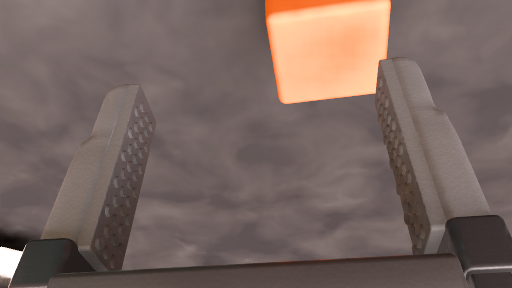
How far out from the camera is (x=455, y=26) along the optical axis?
7.24 inches

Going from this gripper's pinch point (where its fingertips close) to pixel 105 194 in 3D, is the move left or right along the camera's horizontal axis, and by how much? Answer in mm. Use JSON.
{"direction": "left", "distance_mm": 36}

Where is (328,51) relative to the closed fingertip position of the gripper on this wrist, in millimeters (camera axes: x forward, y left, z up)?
(16, -24, 16)

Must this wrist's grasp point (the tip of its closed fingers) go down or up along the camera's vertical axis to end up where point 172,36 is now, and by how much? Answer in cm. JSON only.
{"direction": "up", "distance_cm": 3.2}

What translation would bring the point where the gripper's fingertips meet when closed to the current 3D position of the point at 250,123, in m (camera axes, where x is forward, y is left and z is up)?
(0.100, 0.004, -0.005)

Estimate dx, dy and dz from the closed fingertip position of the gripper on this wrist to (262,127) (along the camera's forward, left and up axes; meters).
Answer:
(0.102, -0.002, -0.007)

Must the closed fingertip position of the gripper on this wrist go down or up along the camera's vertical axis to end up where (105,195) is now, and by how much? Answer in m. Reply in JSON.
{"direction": "down", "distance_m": 0.028}

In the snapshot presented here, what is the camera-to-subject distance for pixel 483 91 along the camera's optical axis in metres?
0.212

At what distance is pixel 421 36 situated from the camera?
0.188 m

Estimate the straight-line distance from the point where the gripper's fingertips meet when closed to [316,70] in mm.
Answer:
32

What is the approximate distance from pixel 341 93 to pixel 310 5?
3.7 cm

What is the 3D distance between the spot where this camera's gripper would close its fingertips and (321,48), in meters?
0.031

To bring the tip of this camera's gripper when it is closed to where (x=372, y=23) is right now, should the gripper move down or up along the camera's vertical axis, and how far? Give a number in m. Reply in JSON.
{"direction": "up", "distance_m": 0.023}

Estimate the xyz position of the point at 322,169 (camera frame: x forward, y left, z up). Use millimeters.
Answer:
(259, -40, -15)

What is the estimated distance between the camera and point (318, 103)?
218 mm

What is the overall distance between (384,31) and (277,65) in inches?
1.47

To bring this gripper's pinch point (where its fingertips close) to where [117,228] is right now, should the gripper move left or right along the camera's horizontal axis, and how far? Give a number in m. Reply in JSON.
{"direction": "left", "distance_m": 0.035}

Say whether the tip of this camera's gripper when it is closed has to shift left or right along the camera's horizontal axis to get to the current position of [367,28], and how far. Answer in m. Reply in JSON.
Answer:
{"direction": "right", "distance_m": 0.035}

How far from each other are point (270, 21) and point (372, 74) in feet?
0.140

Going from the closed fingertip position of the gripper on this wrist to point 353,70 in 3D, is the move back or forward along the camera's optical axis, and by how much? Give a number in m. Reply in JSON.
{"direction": "forward", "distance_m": 0.022}
